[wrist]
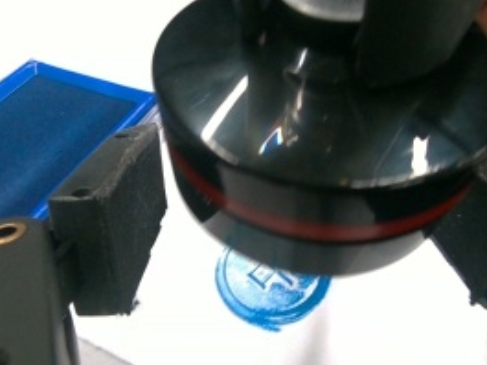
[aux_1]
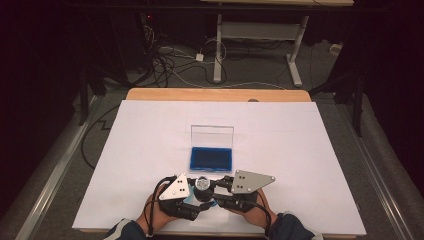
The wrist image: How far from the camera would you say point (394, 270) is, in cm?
From the lens, point (394, 270) is about 15.3 cm away.
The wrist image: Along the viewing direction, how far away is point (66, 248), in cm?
The range from the camera to point (66, 248) is 7.3 cm.
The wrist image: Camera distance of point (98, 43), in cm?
In camera coordinates, point (98, 43) has a depth of 27.0 cm.
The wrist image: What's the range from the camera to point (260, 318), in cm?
Measured from the camera, point (260, 318) is 14.4 cm away.
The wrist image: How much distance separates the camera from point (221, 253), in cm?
From the lens, point (221, 253) is about 16.2 cm away.
